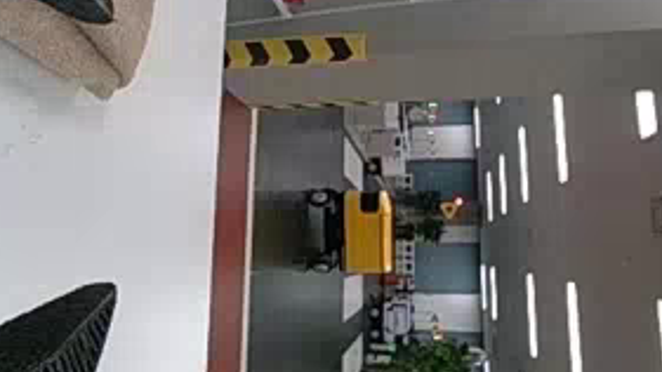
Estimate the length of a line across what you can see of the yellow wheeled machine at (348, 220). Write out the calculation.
Physical size: about 70.0 cm
Opposite edges: (348, 191), (348, 271)
Apparent size = 271 - 191 = 80 px
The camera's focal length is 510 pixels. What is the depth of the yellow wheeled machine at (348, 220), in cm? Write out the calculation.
Depth = focal length * physical size / apparent size = 510 * 70.0 / 80 = 446.2 cm
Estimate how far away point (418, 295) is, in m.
13.609
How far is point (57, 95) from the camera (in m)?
0.338
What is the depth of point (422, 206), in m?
13.233
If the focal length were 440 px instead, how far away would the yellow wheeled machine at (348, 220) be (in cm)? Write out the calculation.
Depth = focal length * physical size / apparent size = 440 * 70.0 / 80 = 385.0 cm
